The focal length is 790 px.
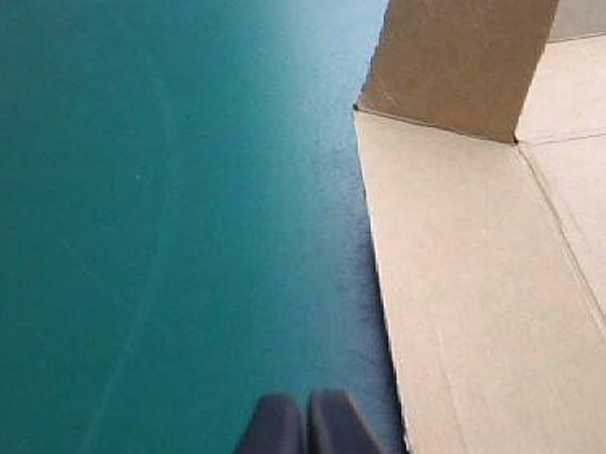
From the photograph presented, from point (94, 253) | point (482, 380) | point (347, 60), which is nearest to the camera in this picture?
point (482, 380)

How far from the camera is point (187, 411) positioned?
13.41 inches

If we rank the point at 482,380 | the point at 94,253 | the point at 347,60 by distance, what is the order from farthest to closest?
the point at 347,60 > the point at 94,253 > the point at 482,380

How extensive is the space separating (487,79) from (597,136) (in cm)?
7.5

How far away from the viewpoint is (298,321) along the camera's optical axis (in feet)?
1.220

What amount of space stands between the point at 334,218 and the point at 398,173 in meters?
0.042

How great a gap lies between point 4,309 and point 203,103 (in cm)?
20.1

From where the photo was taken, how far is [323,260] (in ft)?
1.320

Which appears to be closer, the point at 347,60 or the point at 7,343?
the point at 7,343

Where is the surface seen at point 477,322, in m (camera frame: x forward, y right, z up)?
(0.354, 0.078, -0.043)

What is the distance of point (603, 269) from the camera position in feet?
1.210

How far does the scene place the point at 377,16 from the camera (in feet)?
1.966

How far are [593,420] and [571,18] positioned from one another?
0.308 m

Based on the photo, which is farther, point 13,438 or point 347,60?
point 347,60

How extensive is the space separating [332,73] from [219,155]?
0.109m

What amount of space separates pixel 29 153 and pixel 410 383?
1.028 feet

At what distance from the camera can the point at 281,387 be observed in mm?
343

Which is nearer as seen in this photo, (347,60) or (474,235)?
(474,235)

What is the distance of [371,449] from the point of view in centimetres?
9.6

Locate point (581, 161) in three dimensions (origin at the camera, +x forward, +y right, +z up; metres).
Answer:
(0.432, 0.149, 0.035)

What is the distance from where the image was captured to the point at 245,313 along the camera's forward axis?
0.381 m

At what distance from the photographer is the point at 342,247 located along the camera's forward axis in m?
0.408

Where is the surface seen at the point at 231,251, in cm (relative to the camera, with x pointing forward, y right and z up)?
(41.7, -3.8, -1.3)
